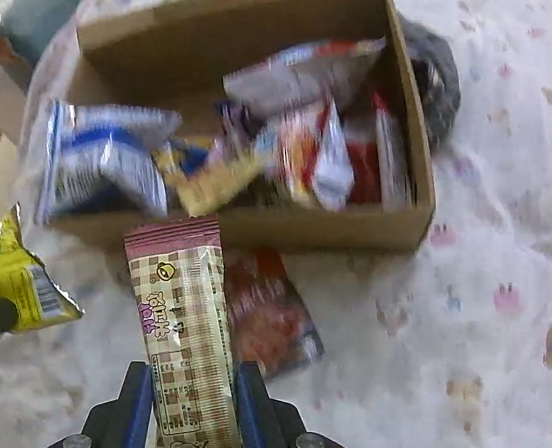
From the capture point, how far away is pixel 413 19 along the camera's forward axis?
41.7 cm

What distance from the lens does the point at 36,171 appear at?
426 mm

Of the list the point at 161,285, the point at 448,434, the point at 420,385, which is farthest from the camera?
the point at 420,385

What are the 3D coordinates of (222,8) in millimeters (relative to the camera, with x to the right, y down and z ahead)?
(-34, -177, 270)

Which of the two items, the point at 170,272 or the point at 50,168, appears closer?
the point at 170,272

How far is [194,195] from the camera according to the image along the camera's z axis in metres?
0.231

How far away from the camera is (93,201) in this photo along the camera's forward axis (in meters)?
0.255

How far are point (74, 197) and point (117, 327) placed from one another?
0.110 meters

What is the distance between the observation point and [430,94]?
27.9 centimetres

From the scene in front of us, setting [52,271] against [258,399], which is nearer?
[258,399]

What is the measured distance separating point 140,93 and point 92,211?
6.87 inches

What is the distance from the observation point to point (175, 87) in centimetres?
36.7

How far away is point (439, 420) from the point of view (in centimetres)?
18.2

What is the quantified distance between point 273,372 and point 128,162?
17.9 centimetres

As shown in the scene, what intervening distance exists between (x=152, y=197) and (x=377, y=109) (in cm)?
17.5

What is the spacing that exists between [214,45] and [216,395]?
0.298 meters

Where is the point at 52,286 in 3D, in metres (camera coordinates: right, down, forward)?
(-0.129, 0.034, 0.188)

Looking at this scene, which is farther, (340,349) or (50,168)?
(50,168)

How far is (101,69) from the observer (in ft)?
1.078

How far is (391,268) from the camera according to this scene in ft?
0.829

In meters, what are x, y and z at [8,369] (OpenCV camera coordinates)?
(-0.252, 0.135, 0.273)

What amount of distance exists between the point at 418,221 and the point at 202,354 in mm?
142

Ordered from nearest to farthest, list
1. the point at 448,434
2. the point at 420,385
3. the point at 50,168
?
1. the point at 448,434
2. the point at 420,385
3. the point at 50,168
